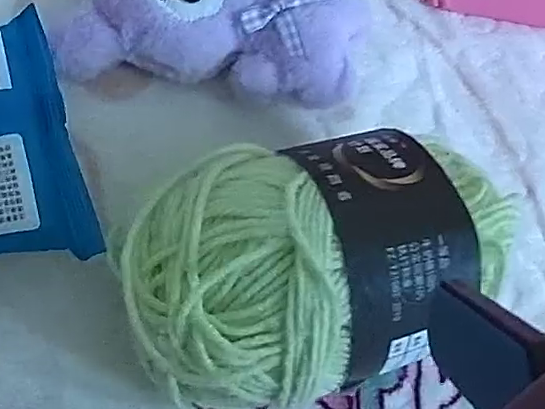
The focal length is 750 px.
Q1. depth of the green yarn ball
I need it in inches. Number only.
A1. 7

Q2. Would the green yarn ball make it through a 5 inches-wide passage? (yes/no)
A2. Yes

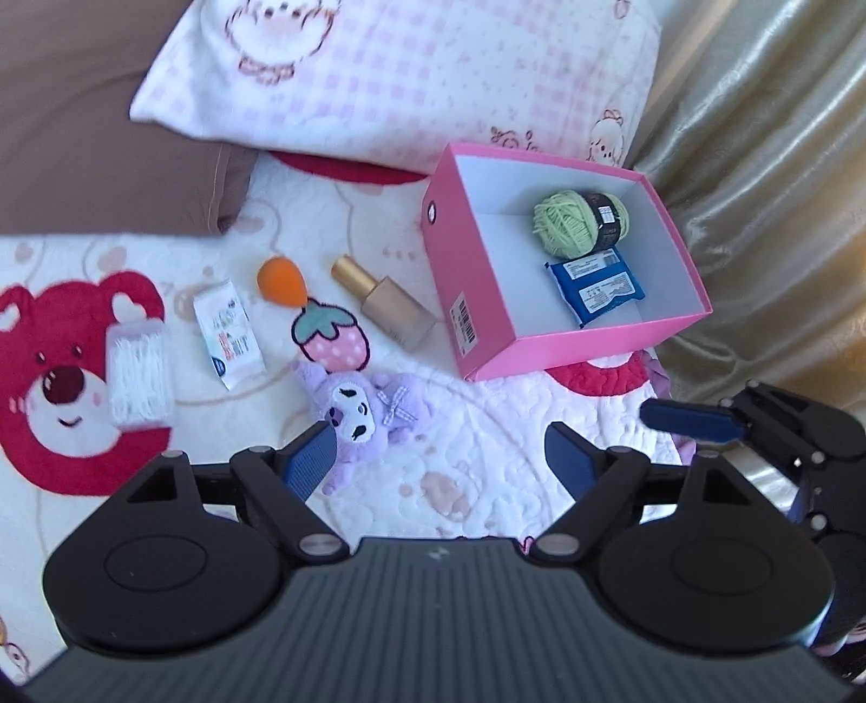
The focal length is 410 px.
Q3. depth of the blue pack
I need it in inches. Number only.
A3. 18

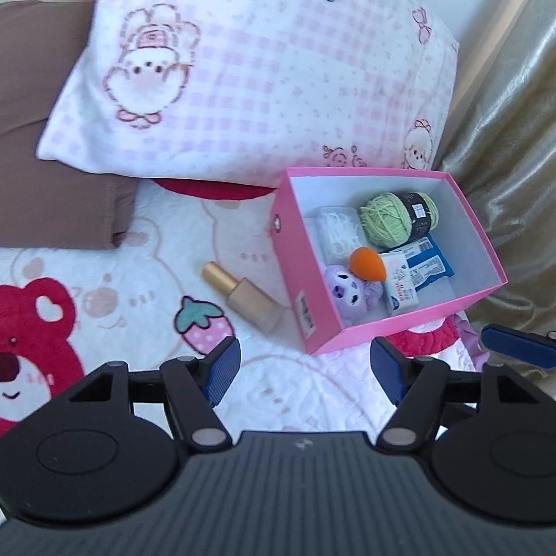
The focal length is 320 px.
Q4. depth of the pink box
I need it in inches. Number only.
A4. 12

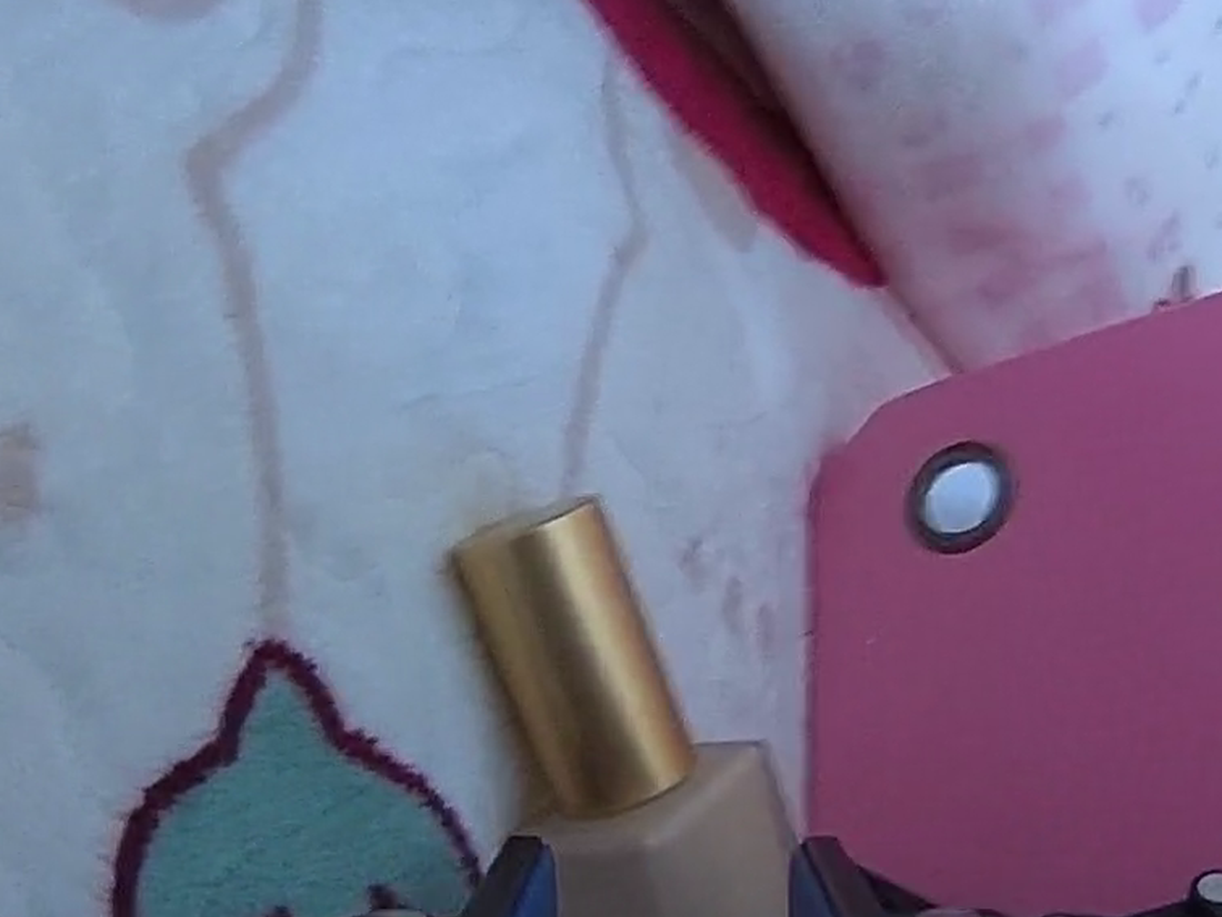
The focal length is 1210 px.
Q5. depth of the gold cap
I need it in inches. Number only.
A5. 7

